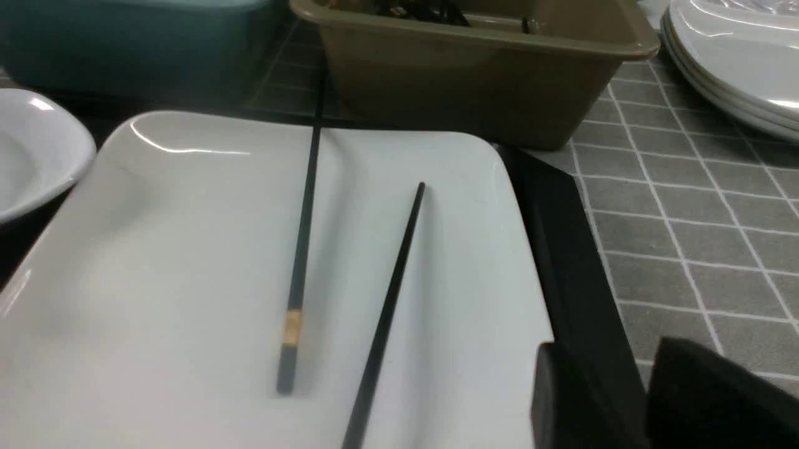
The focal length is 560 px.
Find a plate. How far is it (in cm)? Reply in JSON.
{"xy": [188, 249], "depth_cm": 28.8}
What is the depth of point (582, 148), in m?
0.41
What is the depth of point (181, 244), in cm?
29.1
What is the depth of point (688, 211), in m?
0.36
